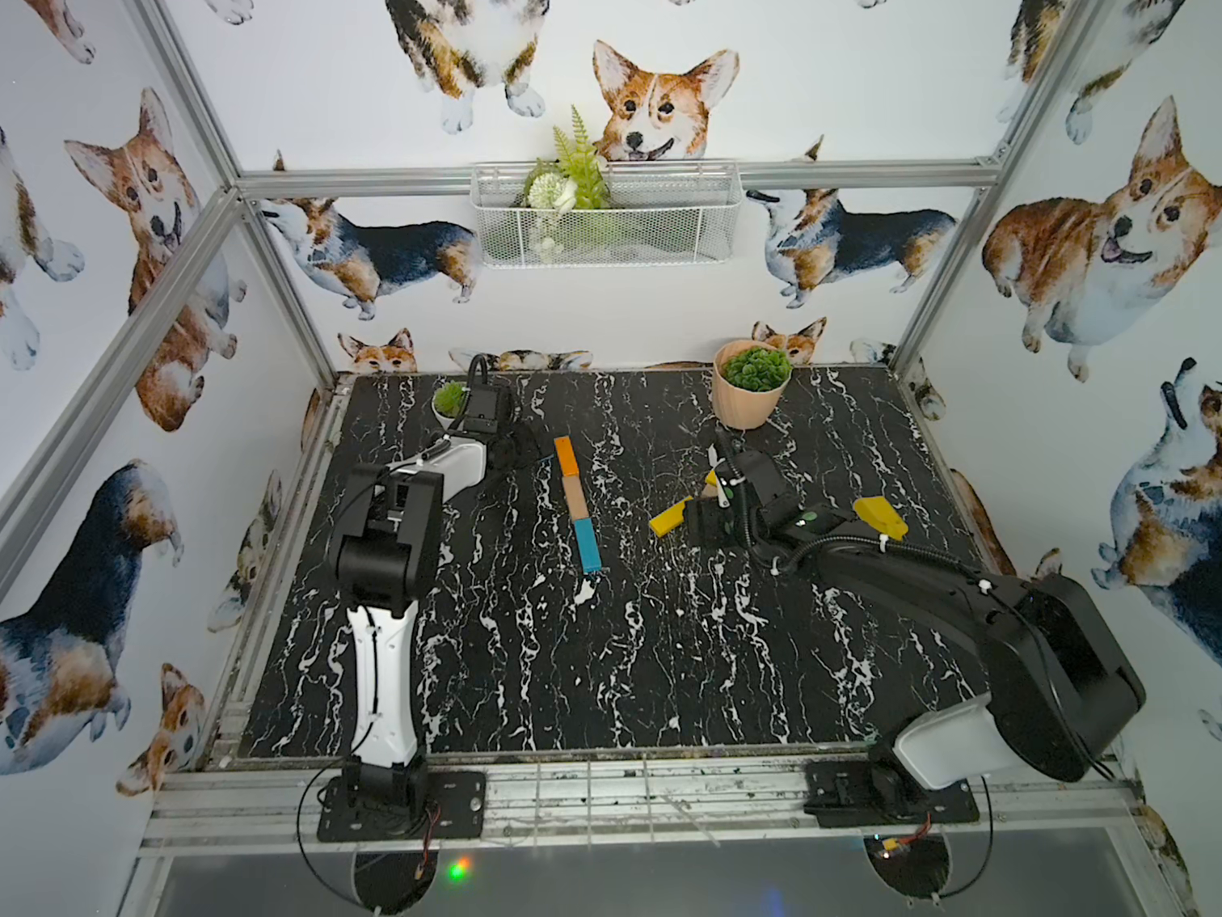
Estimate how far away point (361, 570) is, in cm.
57.7
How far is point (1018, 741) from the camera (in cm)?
47.1
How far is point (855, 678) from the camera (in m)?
0.853
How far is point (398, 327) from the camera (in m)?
1.183
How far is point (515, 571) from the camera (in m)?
0.961
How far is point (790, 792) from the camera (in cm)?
77.2
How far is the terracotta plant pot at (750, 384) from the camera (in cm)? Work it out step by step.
Physical size ≈ 13.4 cm
Endpoints: (712, 384), (789, 384)
Size in pixels = 789 - 712 = 77 px
Focal length ≈ 600 px
Distance from the camera = focal length * physical size / size in pixels = 600 * 13.4 / 77 = 104.4 cm
